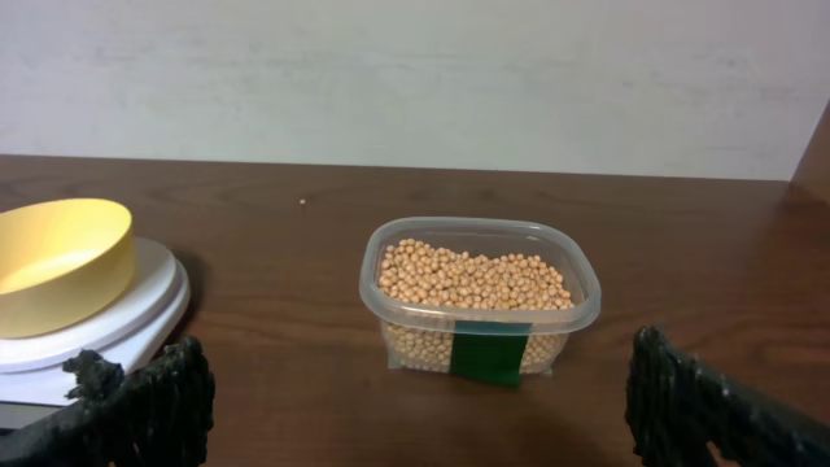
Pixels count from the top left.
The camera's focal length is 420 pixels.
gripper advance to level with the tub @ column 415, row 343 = 0.15 m
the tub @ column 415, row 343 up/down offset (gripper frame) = 0.11 m down
